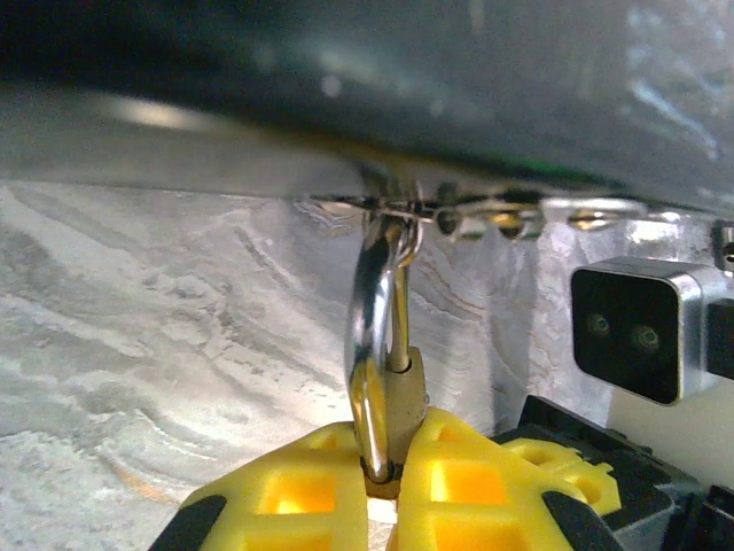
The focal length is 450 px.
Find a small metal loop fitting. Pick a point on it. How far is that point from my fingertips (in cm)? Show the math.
Where the fingertips would meet: at (379, 445), depth ≈ 9.3 cm
Small metal loop fitting: at (391, 243), depth ≈ 6.9 cm
Ahead = object depth - fingertip depth = 6.9 - 9.3 = -2.4 cm
Right of the fingertips ≈ 0.2 cm
Down from the fingertips ≈ -4.0 cm
Distance = √(ahead² + right² + down²) = √((-2.4)² + 0.2² + (-4.0)²) = 4.7 cm
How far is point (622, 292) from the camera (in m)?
0.147
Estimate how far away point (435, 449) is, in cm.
7.6
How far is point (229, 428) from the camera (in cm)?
11.0
